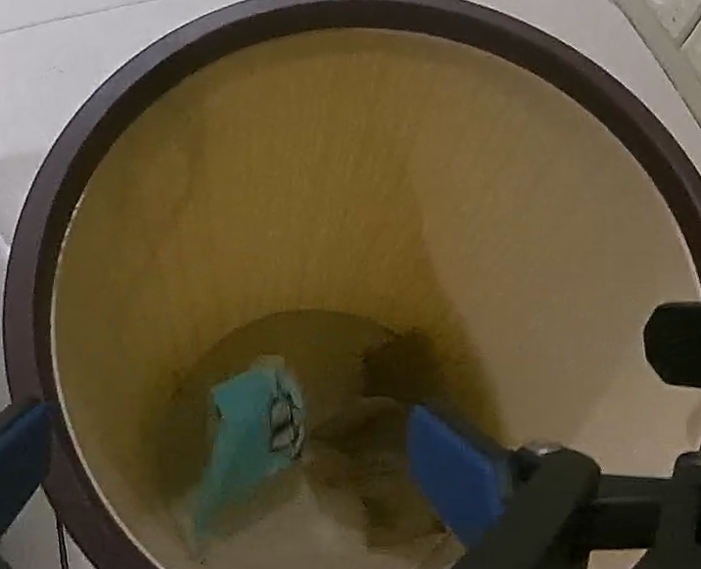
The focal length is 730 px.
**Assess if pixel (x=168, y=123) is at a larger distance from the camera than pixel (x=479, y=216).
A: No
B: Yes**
A: No

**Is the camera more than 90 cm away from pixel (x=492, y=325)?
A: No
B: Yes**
A: No

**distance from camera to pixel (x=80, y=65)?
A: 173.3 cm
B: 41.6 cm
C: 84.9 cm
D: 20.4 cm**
C: 84.9 cm

